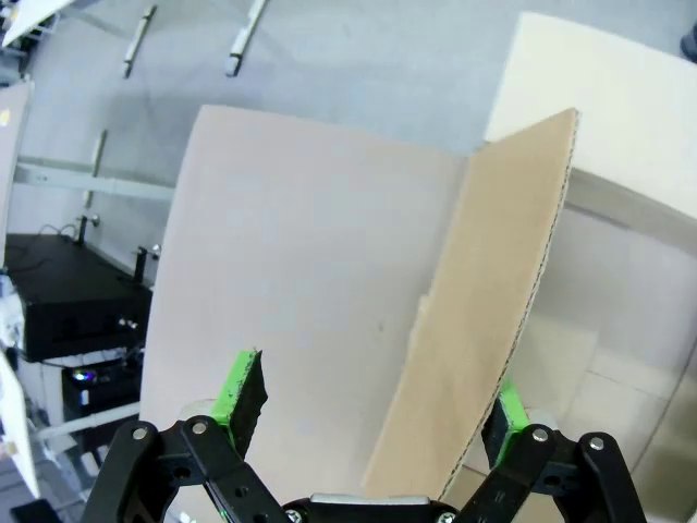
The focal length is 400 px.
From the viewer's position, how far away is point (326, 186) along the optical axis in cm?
38.6

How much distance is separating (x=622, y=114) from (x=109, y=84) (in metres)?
2.78

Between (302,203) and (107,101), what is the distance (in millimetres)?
2449

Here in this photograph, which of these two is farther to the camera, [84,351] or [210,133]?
[84,351]

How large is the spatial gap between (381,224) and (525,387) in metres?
0.20

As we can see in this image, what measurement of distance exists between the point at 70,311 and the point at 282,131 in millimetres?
1335

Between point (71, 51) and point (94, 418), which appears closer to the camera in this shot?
point (94, 418)

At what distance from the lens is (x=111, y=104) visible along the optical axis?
2028mm

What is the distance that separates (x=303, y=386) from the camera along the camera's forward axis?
0.40 meters

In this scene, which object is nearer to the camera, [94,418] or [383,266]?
[383,266]

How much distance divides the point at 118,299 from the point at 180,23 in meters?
1.52

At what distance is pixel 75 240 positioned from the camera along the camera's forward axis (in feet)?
6.56

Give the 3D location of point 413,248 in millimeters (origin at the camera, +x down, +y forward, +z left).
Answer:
(-16, 350, -57)

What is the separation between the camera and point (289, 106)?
1446 mm

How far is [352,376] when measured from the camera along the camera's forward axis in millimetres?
378

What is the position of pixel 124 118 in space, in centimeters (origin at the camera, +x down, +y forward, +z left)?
(-87.4, 194.5, 131.5)

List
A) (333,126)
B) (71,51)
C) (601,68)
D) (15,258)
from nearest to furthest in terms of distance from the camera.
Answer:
(601,68), (333,126), (15,258), (71,51)

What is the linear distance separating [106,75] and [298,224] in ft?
8.64

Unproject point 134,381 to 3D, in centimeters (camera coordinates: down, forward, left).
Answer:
(55.5, 166.9, 104.1)

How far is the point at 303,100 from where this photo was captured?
55.80 inches

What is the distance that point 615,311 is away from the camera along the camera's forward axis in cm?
27.4

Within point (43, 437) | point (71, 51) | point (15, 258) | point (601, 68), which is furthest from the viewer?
point (71, 51)

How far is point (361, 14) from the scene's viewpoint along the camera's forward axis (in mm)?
1301
